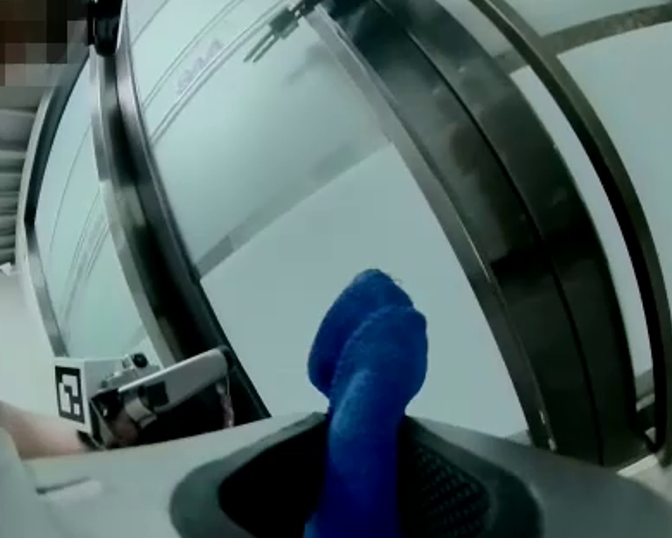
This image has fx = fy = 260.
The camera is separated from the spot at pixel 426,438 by 3 inches.
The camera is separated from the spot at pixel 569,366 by 13 inches.
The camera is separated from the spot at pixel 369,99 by 14 inches.
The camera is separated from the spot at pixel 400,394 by 3 inches.
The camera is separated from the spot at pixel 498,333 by 12 inches.
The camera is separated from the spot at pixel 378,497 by 3 inches.
